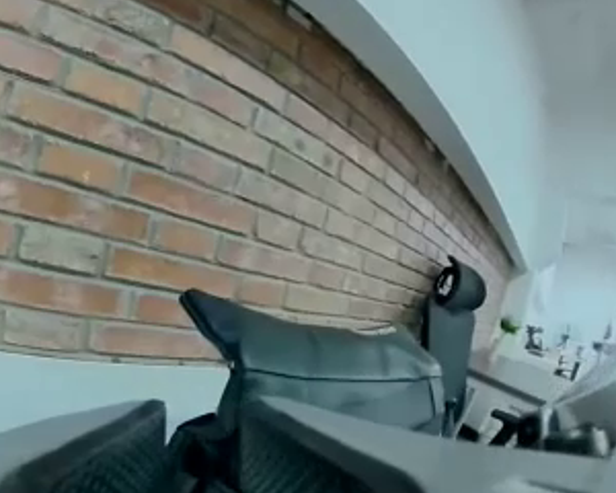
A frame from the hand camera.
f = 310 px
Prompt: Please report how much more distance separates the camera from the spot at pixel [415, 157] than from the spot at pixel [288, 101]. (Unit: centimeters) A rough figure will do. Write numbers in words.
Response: Thirty-eight centimetres.

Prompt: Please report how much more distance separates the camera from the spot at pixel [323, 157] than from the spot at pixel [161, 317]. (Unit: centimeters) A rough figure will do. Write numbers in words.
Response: Twenty-one centimetres.

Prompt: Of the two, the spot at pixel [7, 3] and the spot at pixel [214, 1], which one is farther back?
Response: The spot at pixel [214, 1].

